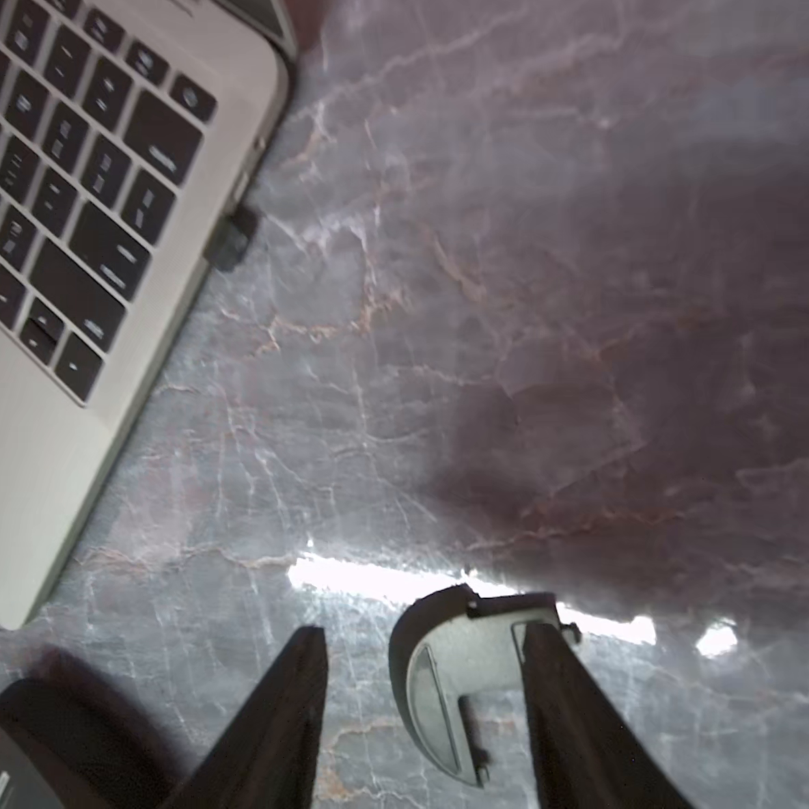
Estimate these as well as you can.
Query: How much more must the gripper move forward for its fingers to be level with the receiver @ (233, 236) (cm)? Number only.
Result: 7.2
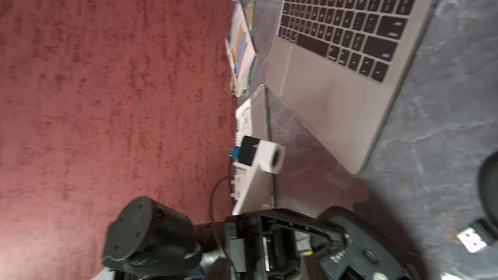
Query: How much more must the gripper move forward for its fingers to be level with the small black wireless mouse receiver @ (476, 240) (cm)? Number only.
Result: 5.4
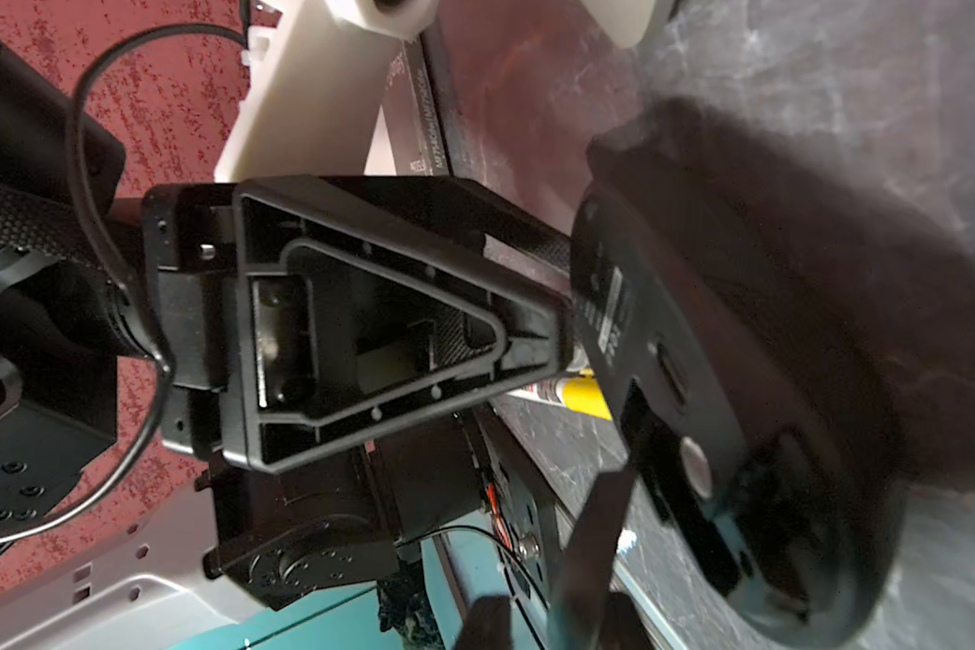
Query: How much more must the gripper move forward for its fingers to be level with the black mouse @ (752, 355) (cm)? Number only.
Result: 2.1
